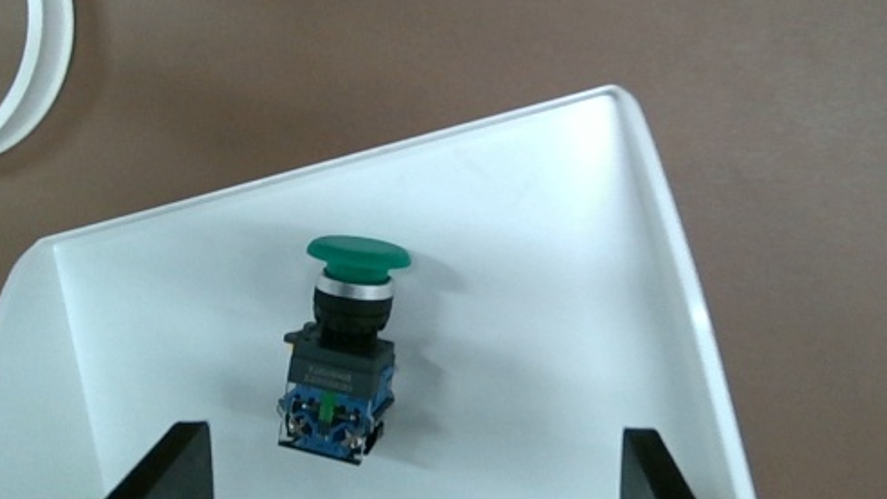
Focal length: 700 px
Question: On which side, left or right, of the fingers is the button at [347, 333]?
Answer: left

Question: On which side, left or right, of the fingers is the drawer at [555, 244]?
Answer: right

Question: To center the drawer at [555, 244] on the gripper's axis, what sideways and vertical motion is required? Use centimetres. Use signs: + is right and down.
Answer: 4.6, -2.5

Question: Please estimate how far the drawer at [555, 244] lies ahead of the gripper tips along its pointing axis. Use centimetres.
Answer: 11.5

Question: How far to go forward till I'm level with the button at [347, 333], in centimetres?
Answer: 10.1

